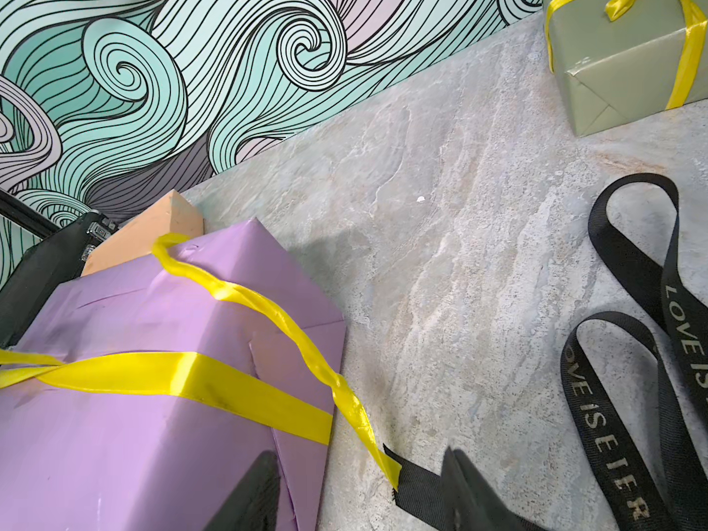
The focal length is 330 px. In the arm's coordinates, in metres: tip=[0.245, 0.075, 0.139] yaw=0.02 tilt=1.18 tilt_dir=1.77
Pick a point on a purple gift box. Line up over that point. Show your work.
Purple gift box: at (95, 480)
Spot straight below the gripper: (450, 517)
Error right in the picture ~ -0.123 m
Error up in the picture ~ 0.005 m
Picture right, in the arm's axes = (cos(yaw), sin(yaw)) = (cos(0.02), sin(0.02)) = (1.000, 0.020)
Picture up, in the arm's axes = (-sin(yaw), cos(yaw)) = (-0.020, 1.000)
Move = error right * picture right + error up * picture up = -0.123 * (1.000, 0.020) + 0.005 * (-0.020, 1.000) = (-0.123, 0.003) m
Goal = tip + move = (0.245, 0.075) + (-0.123, 0.003) = (0.122, 0.078) m
Length of the move = sqrt((-0.123)**2 + 0.003**2) = 0.123 m
Lined up already (within 0.02 m)? 0.123 >= 0.02, so no
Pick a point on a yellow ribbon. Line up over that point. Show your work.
Yellow ribbon: at (690, 57)
Spot straight below the gripper: (450, 517)
Error right in the picture ~ 0.226 m
Error up in the picture ~ 0.246 m
Picture right, in the arm's axes = (cos(yaw), sin(yaw)) = (cos(0.02), sin(0.02)) = (1.000, 0.020)
Picture up, in the arm's axes = (-sin(yaw), cos(yaw)) = (-0.020, 1.000)
Move = error right * picture right + error up * picture up = 0.226 * (1.000, 0.020) + 0.246 * (-0.020, 1.000) = (0.221, 0.251) m
Goal = tip + move = (0.245, 0.075) + (0.221, 0.251) = (0.466, 0.326) m
Length of the move = sqrt(0.221**2 + 0.251**2) = 0.334 m
Lined up already (within 0.02 m)? 0.334 >= 0.02, so no
